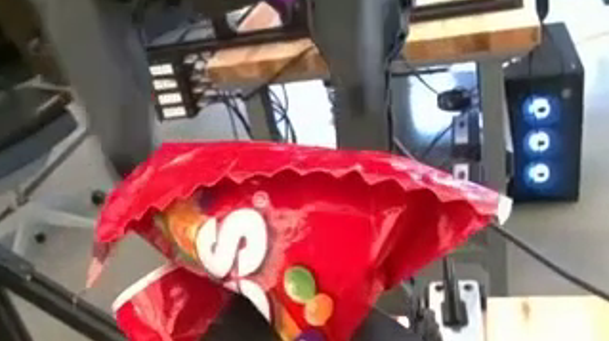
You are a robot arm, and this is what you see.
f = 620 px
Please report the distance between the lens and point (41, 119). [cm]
238.9

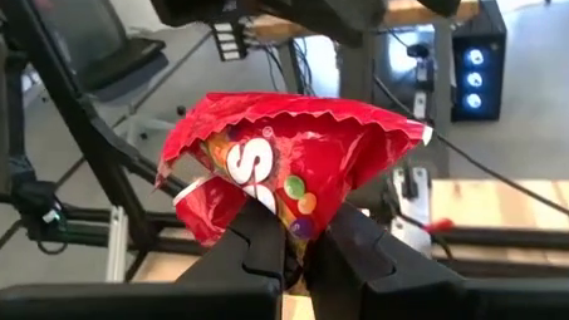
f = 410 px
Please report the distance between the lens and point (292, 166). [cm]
7.2

